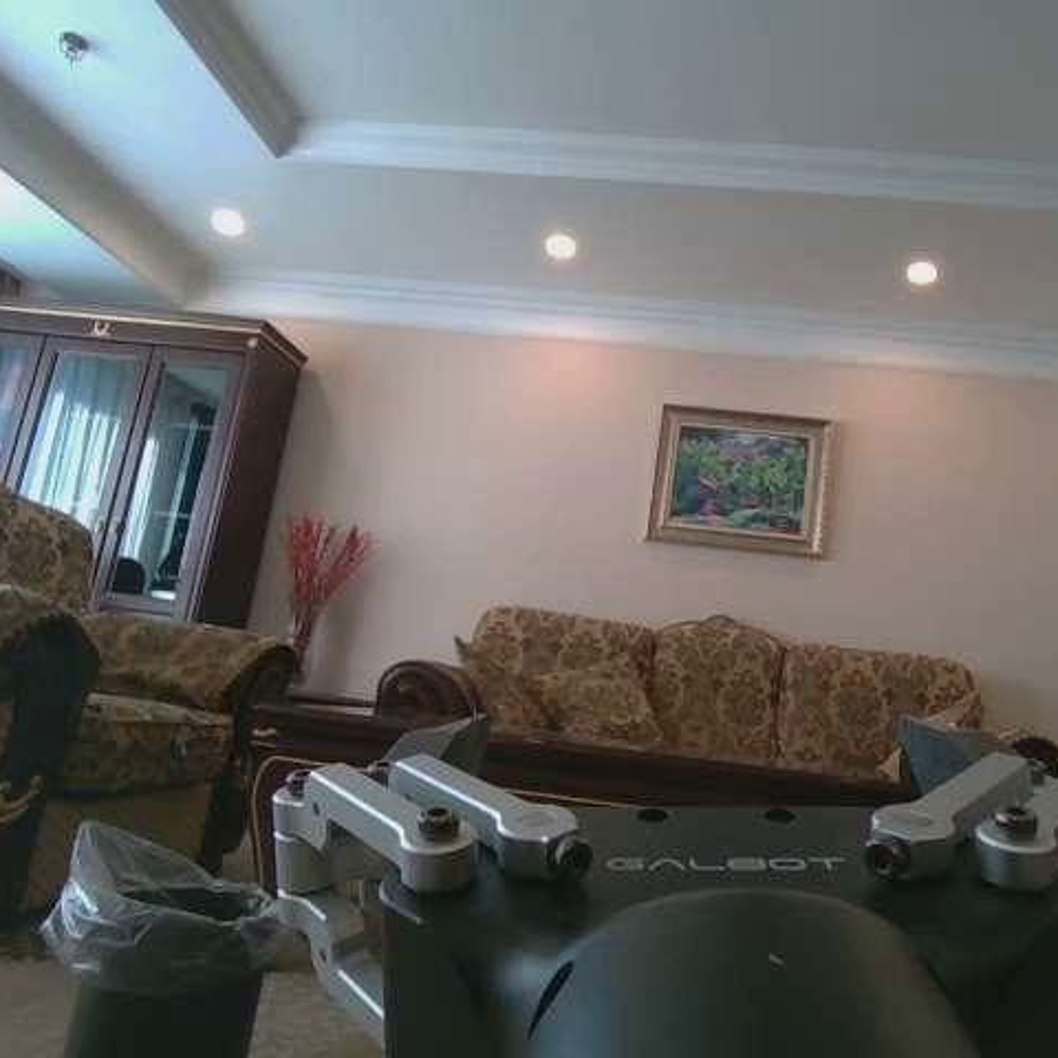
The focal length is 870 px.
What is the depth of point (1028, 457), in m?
3.880
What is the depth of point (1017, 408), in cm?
393.4
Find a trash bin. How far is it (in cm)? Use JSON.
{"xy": [164, 944], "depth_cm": 103.0}
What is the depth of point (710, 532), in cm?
391.4
